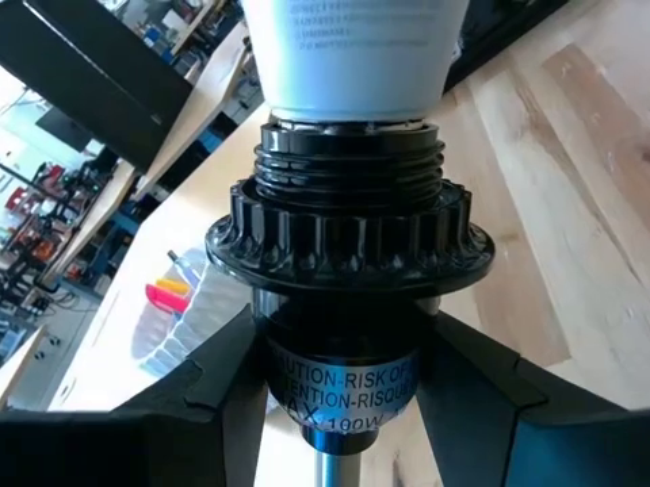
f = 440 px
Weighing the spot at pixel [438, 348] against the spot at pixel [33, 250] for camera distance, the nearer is the spot at pixel [438, 348].
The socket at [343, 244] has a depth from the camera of 7.4 cm.
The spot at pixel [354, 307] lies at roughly 7.6 cm from the camera.
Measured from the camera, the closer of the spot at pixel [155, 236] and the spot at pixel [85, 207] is the spot at pixel [155, 236].
